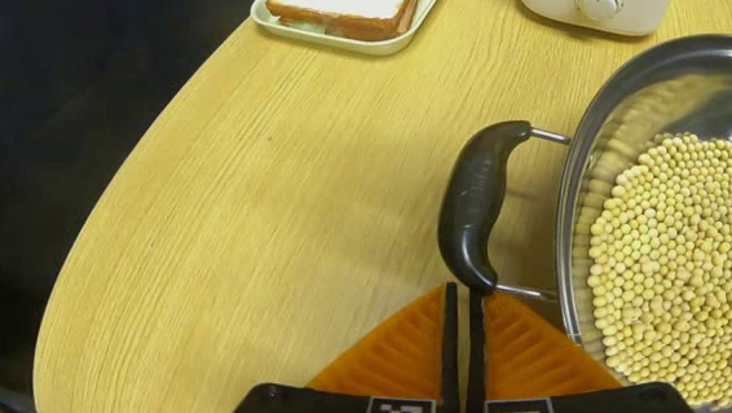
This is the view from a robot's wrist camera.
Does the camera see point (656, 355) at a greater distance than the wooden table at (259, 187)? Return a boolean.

false

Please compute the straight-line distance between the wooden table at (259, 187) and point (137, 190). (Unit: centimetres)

around 8.8 centimetres

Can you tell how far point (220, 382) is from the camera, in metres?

around 0.184 metres

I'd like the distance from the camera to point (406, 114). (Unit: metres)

around 0.234 metres

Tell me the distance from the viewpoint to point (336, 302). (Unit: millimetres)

around 194 millimetres

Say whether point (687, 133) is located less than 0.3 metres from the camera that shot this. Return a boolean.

true

